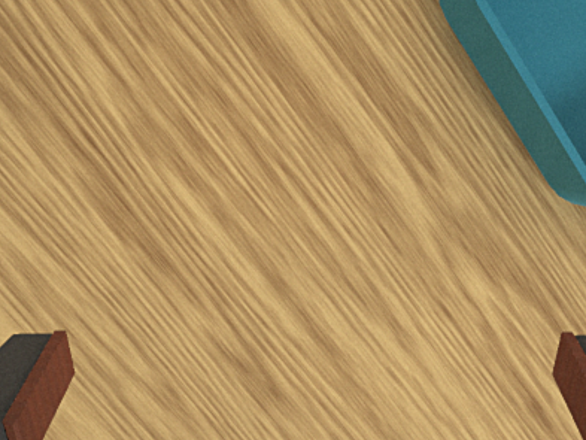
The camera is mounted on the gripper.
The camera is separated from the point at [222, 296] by 20 centimeters.
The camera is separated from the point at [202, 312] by 20 centimeters.
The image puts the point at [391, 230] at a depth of 20 centimeters.
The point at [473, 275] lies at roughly 20 centimeters from the camera.
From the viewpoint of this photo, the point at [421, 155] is 20 centimeters away.
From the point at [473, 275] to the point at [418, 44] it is 7 centimeters.
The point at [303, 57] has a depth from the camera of 19 centimeters.
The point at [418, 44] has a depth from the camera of 19 centimeters.
